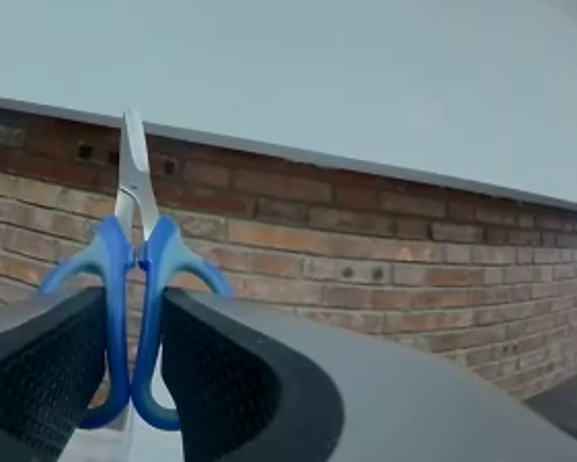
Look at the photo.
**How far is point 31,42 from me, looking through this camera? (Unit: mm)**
approximately 387 millimeters

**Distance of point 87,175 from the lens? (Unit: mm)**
approximately 574 millimeters

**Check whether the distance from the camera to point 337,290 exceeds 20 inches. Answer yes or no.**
yes

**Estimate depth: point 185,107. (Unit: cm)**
approximately 52.3 centimeters

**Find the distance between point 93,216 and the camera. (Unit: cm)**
approximately 58.5 centimeters

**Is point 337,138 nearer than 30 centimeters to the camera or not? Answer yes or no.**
no

